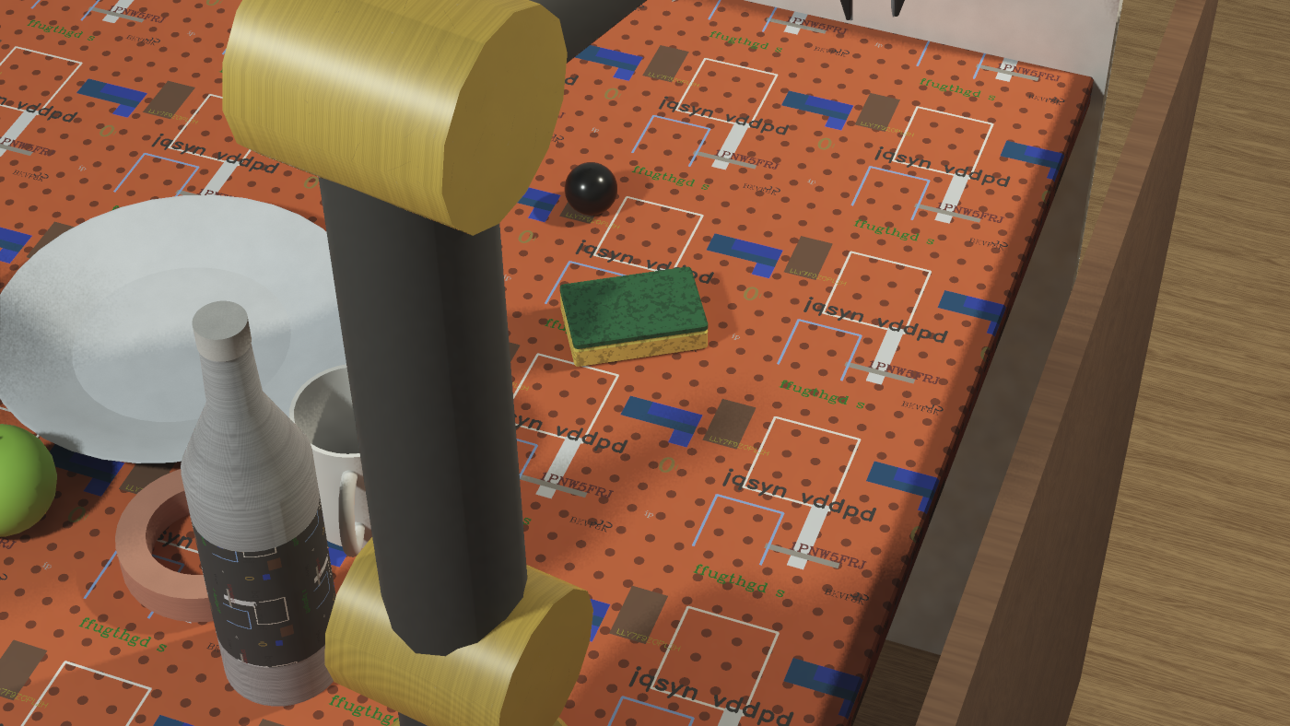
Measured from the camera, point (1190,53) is 1.7 m away.
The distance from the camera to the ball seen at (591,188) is 1.8 m.
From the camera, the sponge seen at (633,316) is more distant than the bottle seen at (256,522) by 0.3 m.
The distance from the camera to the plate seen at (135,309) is 1.7 m.
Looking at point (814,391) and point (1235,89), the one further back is point (1235,89).
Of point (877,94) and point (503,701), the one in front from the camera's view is point (503,701).
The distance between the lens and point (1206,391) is 2.8 m.
